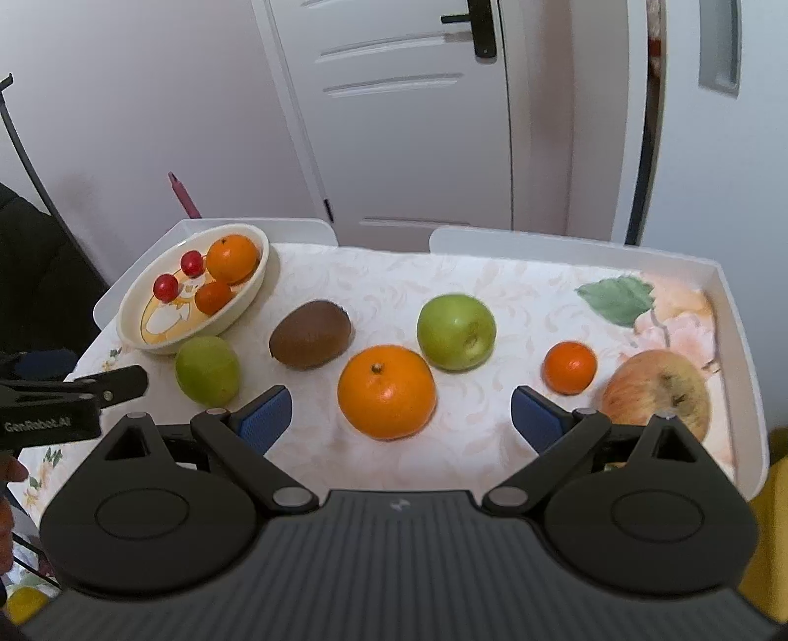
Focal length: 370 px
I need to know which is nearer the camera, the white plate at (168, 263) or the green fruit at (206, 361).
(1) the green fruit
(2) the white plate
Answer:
(1) the green fruit
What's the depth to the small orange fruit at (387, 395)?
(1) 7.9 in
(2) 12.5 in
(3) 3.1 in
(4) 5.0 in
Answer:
(1) 7.9 in
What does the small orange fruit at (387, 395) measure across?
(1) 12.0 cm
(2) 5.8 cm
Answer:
(2) 5.8 cm
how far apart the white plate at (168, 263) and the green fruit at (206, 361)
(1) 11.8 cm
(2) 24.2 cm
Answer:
(2) 24.2 cm
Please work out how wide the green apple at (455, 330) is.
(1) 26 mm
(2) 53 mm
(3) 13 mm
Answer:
(2) 53 mm
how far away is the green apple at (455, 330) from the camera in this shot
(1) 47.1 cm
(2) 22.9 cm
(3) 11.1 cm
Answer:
(2) 22.9 cm
